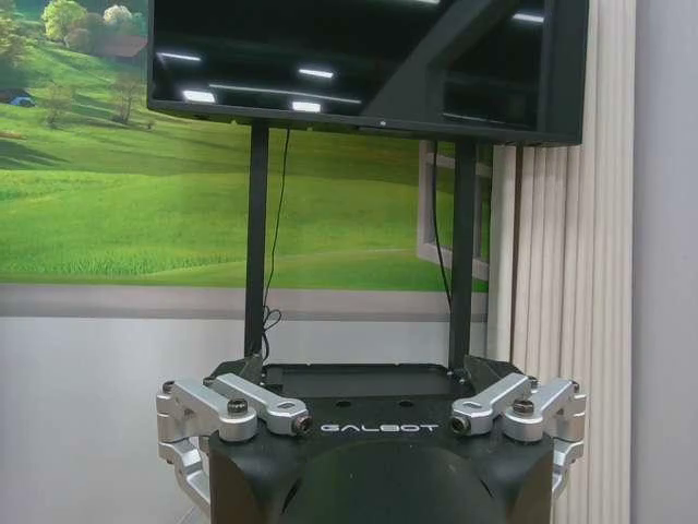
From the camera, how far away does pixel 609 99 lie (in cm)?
107.8

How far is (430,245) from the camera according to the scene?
117.4 centimetres

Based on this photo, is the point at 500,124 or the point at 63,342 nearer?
the point at 500,124

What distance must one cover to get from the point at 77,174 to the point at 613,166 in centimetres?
135.8

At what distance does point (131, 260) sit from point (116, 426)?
0.431 meters

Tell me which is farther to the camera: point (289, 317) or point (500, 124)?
point (289, 317)

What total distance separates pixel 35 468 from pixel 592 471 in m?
1.422

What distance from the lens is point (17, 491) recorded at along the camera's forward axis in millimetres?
1071

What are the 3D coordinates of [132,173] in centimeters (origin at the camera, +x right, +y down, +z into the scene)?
(-53.8, -23.8, 107.8)

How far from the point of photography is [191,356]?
1.110 meters

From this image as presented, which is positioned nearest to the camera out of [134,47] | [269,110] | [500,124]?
[269,110]

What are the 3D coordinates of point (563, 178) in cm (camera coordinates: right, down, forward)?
(55.5, -22.3, 107.4)

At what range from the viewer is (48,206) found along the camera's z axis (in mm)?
1056

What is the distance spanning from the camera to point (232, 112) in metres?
0.859

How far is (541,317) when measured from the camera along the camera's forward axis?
1071 mm

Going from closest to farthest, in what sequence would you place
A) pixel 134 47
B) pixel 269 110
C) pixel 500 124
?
pixel 269 110 < pixel 500 124 < pixel 134 47

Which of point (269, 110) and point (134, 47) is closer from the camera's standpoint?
point (269, 110)

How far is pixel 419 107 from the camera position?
0.920 meters

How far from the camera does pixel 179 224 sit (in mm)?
1095

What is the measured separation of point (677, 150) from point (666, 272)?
0.293m

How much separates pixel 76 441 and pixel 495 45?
139.4 centimetres

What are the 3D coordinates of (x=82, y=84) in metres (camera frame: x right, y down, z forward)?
(-0.655, -0.456, 1.057)

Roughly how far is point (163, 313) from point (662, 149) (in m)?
1.324
